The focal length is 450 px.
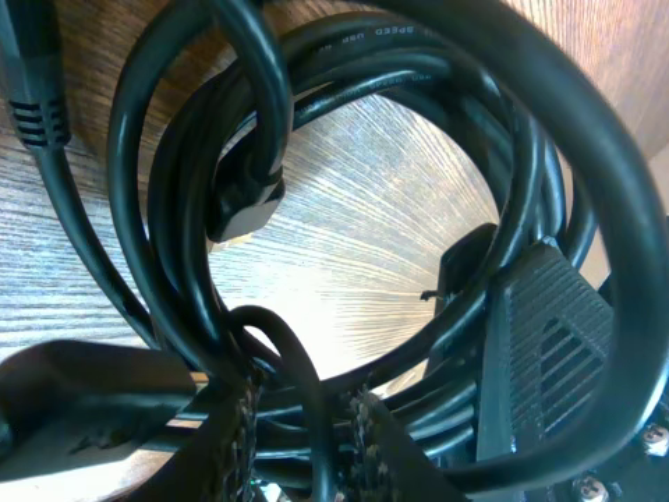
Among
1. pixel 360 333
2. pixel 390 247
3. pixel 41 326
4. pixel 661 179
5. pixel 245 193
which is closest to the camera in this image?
pixel 245 193

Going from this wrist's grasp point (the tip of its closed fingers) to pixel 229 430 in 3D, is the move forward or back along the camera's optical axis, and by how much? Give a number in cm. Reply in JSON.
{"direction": "back", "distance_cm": 2.2}

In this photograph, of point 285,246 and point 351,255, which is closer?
point 285,246

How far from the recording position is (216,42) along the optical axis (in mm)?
99

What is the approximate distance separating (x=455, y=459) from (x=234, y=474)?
0.061 meters

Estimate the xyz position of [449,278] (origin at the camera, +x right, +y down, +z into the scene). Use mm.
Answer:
(25, 6, 100)

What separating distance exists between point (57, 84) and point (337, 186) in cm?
11.5

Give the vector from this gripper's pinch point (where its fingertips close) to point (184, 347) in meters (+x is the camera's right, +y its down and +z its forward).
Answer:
(-0.031, -0.010, 0.015)

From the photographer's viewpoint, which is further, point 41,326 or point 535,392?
point 41,326

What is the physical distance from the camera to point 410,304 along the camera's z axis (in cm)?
43.1

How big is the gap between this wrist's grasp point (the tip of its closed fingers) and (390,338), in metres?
0.415

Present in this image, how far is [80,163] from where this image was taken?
0.100 m

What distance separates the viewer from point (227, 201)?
0.105 m

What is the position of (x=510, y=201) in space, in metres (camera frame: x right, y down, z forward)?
(0.038, -0.011, 0.098)

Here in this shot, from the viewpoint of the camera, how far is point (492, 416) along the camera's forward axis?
3.77 inches

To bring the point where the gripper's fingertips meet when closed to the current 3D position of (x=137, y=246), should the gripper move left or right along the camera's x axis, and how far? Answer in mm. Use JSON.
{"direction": "left", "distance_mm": 39}

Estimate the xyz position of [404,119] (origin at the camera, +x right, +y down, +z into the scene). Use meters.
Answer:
(0.027, -0.051, 0.176)

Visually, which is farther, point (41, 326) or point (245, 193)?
point (41, 326)

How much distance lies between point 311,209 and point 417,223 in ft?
0.361

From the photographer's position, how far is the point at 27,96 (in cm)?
7.7

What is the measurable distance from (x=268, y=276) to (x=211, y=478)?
14.4cm

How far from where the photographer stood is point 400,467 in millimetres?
63

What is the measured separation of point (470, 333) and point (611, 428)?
37 millimetres

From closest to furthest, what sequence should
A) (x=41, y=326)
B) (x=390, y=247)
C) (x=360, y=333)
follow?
(x=41, y=326) → (x=390, y=247) → (x=360, y=333)

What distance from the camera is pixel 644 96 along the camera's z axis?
1.279 feet

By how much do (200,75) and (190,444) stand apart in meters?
0.080

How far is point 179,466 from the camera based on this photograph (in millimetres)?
61
